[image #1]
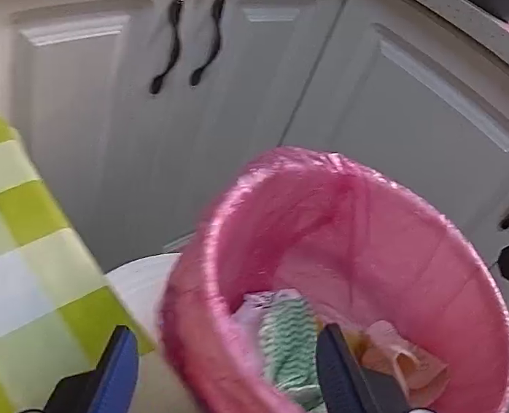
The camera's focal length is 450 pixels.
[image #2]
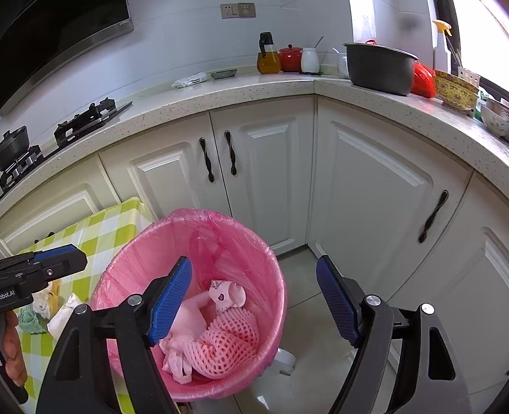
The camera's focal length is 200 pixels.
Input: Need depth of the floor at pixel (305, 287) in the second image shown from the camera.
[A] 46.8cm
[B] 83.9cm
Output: [B] 83.9cm
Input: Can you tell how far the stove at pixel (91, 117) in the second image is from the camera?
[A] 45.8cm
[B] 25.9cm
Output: [A] 45.8cm
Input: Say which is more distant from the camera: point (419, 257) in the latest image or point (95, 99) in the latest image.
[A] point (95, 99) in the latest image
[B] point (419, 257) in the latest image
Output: [A] point (95, 99) in the latest image
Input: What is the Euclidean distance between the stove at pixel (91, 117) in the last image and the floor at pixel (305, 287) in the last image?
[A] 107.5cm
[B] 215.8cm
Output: [A] 107.5cm
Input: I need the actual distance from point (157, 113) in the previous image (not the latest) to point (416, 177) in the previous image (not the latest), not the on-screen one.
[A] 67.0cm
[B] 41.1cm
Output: [B] 41.1cm
